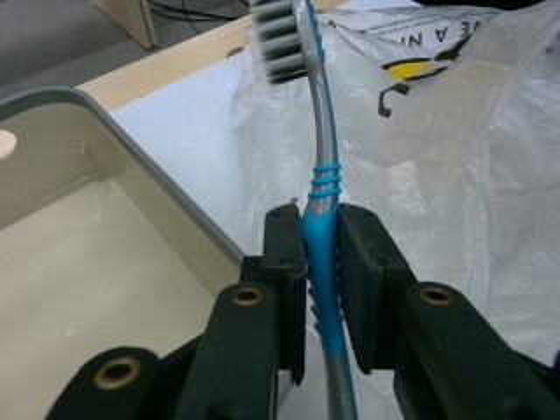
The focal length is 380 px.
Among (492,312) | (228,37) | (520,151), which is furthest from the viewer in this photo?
(228,37)

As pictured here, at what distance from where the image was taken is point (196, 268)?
10.28 inches

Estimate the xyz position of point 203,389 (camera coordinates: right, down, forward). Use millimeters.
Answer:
(-10, 24, 50)

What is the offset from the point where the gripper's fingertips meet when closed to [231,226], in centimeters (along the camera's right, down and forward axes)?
(-5.1, 0.7, 19.3)

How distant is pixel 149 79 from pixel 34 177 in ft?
0.676

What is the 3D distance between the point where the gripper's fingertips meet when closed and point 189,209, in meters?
0.115

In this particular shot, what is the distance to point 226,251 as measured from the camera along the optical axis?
0.639ft

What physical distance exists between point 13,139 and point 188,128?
14.4 cm

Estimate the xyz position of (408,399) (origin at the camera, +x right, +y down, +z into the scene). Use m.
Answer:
(0.023, 0.033, 0.066)

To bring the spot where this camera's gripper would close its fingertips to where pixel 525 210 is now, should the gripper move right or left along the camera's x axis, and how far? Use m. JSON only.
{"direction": "right", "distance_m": 0.197}

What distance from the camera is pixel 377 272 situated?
72mm

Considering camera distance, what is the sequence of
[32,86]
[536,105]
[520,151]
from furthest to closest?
[32,86] > [536,105] > [520,151]

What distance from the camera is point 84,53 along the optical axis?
1702 mm

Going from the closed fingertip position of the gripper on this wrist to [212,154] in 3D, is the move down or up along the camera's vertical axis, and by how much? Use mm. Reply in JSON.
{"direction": "up", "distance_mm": 58}

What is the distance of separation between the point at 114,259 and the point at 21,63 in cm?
180.8

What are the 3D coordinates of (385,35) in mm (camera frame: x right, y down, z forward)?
(106, -175, 376)

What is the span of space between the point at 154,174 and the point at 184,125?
0.168 m

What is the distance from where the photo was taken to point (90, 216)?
12.11 inches

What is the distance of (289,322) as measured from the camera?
7.4 centimetres

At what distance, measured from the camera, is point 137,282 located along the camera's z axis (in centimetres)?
27.3

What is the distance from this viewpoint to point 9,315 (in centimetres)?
25.7

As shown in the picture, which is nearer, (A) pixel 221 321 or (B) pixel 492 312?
(A) pixel 221 321

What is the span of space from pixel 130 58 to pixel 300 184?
65.44 inches

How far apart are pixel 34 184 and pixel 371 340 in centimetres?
31.7

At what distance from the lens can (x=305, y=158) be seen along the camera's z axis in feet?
1.058

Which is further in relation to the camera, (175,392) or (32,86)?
(32,86)

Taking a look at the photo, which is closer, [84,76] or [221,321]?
[221,321]
